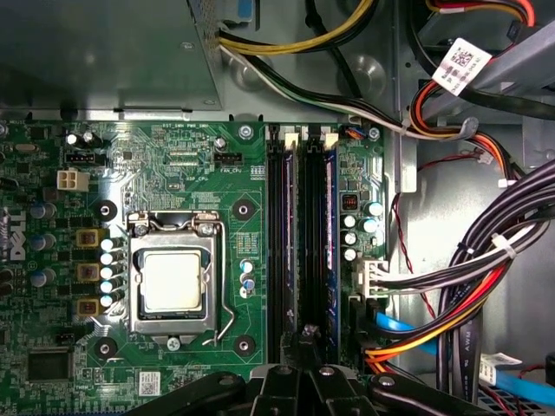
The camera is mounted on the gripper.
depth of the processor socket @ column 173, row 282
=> 18 cm from the camera.
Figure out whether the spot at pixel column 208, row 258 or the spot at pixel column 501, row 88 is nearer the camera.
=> Pretty sure it's the spot at pixel column 501, row 88.
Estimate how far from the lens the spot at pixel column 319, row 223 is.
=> It's 18 cm away.
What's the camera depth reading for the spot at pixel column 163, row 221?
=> About 19 cm.
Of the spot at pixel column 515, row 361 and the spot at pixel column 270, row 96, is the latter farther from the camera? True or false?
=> true
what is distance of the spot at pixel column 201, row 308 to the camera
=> Maybe 18 cm.
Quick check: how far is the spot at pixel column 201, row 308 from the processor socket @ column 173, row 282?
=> Approximately 2 cm.
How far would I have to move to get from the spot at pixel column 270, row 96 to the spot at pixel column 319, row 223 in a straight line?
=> Around 8 cm.
